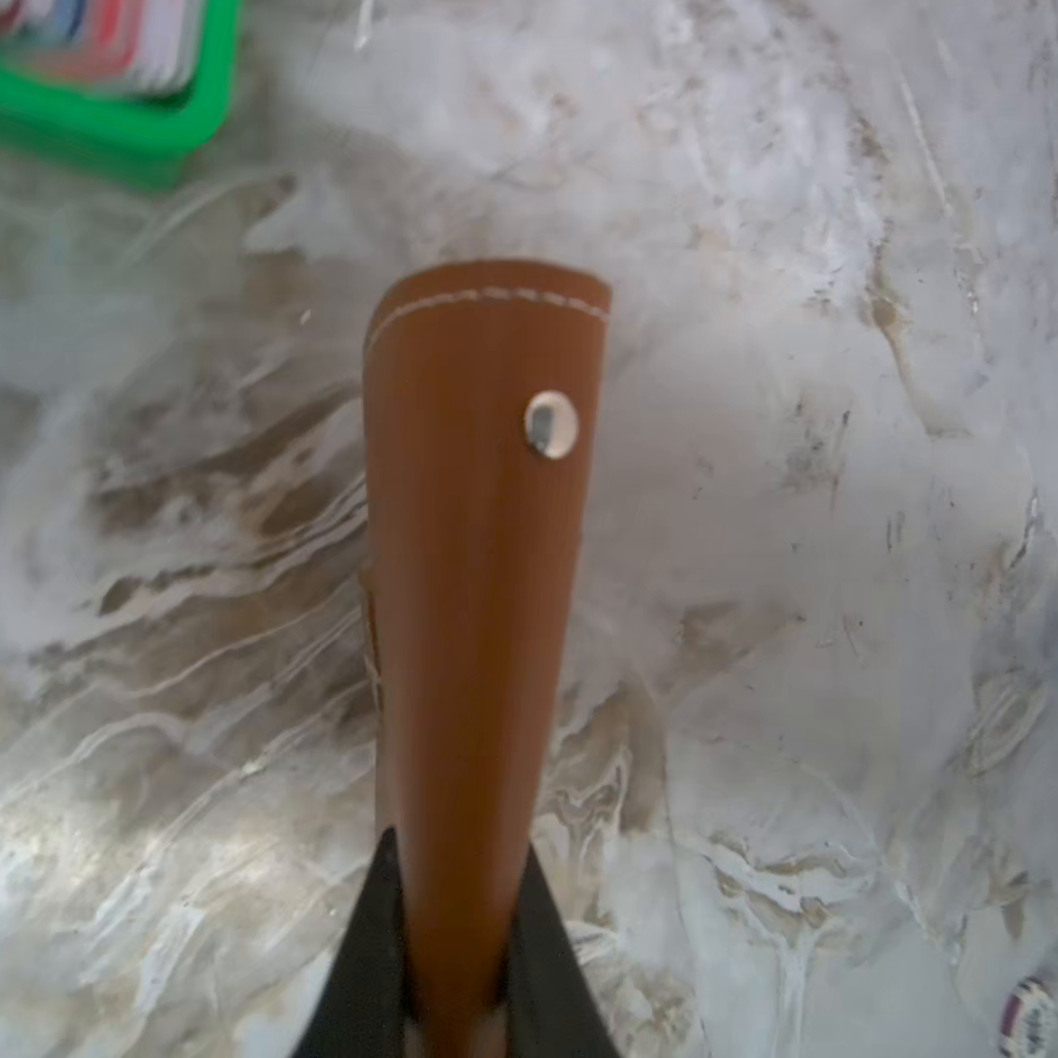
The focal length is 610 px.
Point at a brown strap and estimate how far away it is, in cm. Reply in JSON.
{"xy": [483, 335], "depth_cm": 6.2}
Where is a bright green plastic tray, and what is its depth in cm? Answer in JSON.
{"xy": [129, 140], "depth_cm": 10.0}
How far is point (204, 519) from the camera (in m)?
0.142
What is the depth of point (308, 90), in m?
0.152
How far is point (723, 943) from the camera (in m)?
0.206
